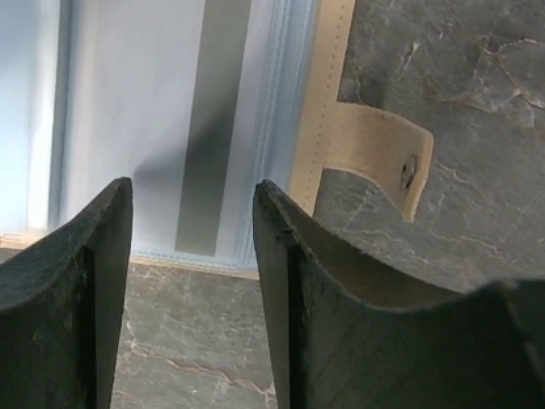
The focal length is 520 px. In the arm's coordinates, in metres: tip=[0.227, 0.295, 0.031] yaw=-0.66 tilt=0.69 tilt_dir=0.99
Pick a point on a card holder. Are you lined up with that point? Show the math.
Card holder: pixel (79, 58)
Spot straight below the gripper: (193, 180)
Gap right in the image ≈ -0.034 m
Gap up in the image ≈ 0.038 m
Image right, in the arm's axes = (cos(yaw), sin(yaw)) = (cos(-0.66), sin(-0.66)) = (0.790, -0.613)
Image up, in the arm's axes = (-sin(yaw), cos(yaw)) = (0.613, 0.790)
Move = gap right × image right + gap up × image up = -0.034 × (0.790, -0.613) + 0.038 × (0.613, 0.790) = (-0.004, 0.051) m
Target = tip + move = (0.227, 0.295) + (-0.004, 0.051) = (0.223, 0.346) m
Distance to move = √((-0.004)² + 0.051²) = 0.051 m
Lined up (within 0.02 m)? 0.051 ≥ 0.02, so no
